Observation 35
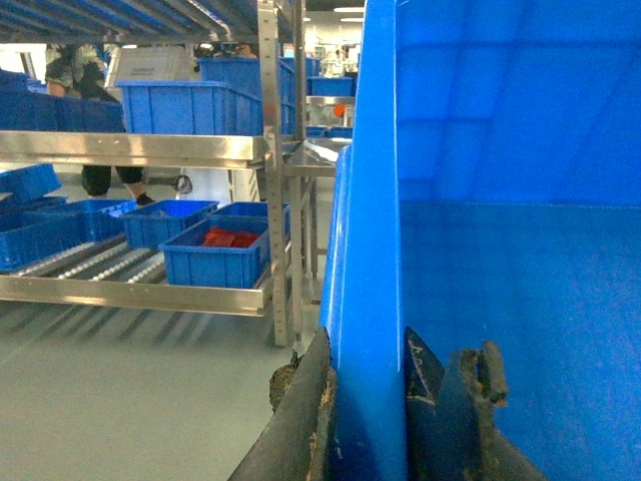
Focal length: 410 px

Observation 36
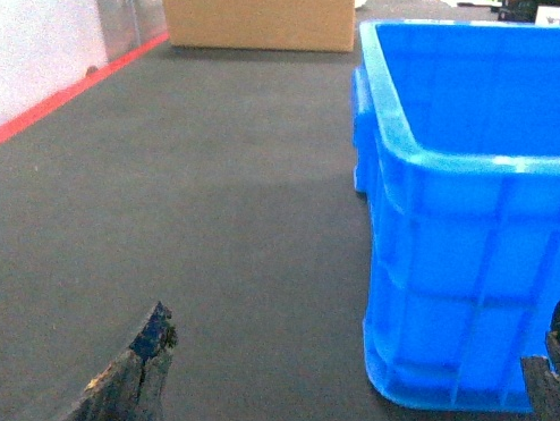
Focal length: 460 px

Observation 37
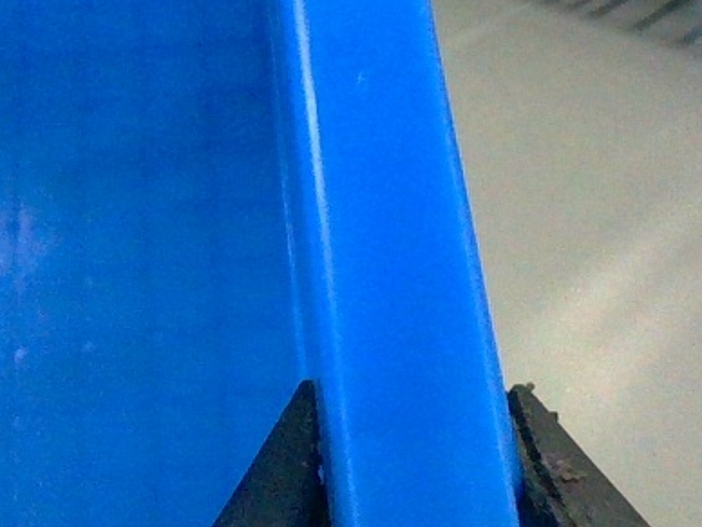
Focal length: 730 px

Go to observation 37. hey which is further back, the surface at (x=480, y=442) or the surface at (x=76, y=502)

The surface at (x=76, y=502)

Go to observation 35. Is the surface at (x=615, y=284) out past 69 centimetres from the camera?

Nope

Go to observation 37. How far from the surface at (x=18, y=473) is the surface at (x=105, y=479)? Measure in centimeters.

About 2.6 centimetres

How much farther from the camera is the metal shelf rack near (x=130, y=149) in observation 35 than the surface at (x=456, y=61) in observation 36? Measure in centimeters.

82.1 centimetres

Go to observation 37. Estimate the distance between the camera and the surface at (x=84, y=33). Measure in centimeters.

About 25.4 centimetres

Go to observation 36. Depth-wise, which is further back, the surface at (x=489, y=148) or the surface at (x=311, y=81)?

The surface at (x=311, y=81)

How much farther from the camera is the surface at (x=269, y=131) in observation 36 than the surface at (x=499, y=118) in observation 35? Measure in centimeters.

44.9 centimetres

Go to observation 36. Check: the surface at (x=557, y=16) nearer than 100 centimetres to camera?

Nope

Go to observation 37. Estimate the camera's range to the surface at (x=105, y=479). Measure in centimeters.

About 21.2 centimetres

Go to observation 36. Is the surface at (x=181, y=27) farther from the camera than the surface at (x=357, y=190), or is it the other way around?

The surface at (x=181, y=27)

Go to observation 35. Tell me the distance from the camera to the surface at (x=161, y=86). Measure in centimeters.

About 122.4 centimetres

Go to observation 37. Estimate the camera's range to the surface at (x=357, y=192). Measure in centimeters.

About 7.5 centimetres

